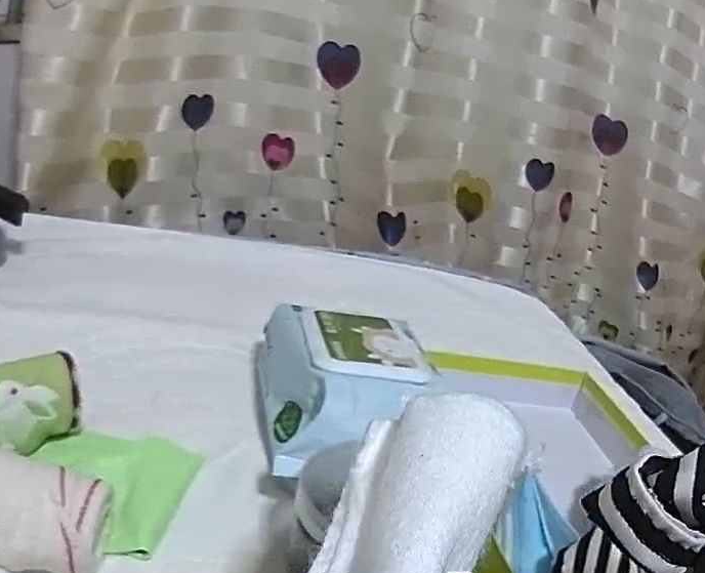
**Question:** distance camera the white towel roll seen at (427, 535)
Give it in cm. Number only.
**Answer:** 11.4

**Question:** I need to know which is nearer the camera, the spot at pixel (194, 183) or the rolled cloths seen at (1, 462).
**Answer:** rolled cloths seen at (1, 462)

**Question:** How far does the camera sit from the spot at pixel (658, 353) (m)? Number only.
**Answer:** 1.027

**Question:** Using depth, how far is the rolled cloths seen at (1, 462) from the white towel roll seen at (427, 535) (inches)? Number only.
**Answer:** 7.9

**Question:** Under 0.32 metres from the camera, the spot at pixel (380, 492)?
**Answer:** Yes.

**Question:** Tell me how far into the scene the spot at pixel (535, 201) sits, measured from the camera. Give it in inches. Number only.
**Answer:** 34.4

